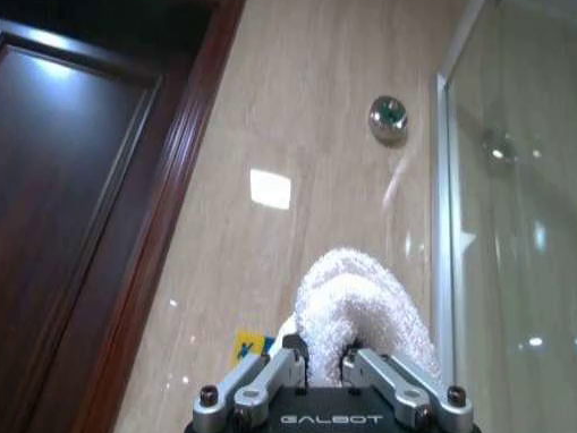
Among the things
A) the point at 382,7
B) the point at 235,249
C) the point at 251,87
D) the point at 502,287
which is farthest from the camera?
the point at 382,7

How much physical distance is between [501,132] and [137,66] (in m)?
0.890

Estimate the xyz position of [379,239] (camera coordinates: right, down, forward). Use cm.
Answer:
(18.7, 3.5, 74.3)

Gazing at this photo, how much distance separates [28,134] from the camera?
2.926ft

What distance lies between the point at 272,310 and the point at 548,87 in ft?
1.692

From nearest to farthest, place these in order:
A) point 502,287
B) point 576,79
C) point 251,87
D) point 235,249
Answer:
point 576,79 < point 502,287 < point 235,249 < point 251,87

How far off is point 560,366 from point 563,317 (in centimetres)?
4.5

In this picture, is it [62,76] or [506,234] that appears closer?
[506,234]

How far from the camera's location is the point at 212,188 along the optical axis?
0.760 metres

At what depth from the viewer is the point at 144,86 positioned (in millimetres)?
986

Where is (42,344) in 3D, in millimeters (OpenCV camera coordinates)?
(-462, 180, 701)

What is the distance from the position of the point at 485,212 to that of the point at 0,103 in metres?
1.121

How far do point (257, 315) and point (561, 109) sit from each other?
52.5 cm

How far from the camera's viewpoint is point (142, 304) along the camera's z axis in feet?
2.060

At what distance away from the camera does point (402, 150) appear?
84.7 centimetres

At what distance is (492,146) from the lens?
2.253 feet

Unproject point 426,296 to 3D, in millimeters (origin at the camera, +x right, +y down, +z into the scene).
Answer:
(269, 116, 698)

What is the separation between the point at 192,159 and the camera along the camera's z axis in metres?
0.774

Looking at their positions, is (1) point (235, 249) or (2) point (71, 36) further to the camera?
(2) point (71, 36)

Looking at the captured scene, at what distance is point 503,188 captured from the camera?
0.632 m

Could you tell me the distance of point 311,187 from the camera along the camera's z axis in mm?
782

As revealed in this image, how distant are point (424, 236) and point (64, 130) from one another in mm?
859

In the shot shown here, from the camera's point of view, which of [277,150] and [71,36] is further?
[71,36]
